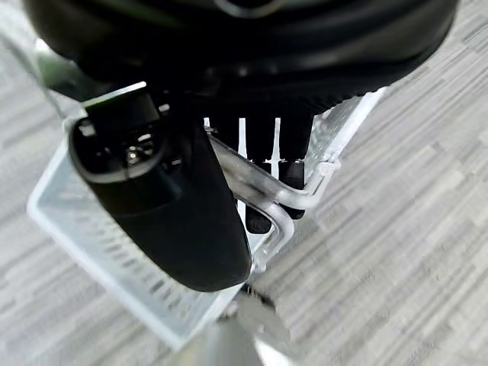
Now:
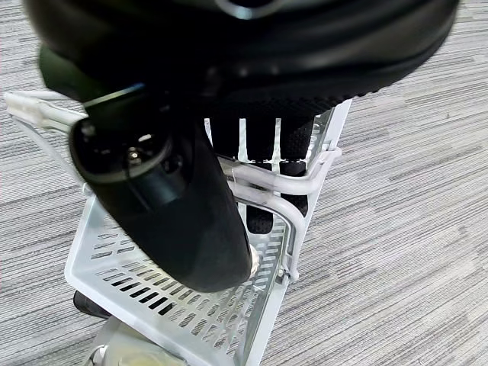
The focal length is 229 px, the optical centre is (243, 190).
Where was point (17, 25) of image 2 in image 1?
out of view
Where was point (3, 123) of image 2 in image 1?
out of view
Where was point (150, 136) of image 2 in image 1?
on the gripper
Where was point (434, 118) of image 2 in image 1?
hidden
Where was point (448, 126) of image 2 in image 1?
hidden
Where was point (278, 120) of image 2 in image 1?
on the gripper
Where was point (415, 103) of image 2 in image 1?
hidden
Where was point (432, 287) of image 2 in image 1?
[420, 210]
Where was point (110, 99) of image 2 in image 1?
on the gripper
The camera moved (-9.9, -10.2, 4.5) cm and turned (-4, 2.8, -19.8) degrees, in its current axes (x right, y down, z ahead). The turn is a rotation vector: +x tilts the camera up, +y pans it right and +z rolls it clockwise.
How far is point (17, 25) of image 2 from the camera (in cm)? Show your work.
Match in image 1: out of view, so can't triangulate
Depth ≈ 62.2 cm
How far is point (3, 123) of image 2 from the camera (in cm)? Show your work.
Match in image 1: out of view, so can't triangulate
Depth ≈ 55.1 cm
